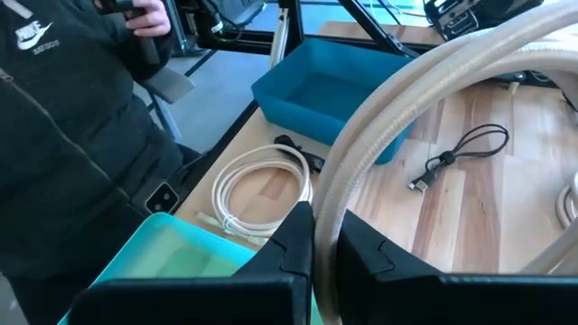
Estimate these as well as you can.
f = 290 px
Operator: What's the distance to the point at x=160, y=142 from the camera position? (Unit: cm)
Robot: 54.0cm
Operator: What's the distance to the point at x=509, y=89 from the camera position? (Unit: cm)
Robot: 48.3cm
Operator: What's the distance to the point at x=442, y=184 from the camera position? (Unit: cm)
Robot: 38.5cm
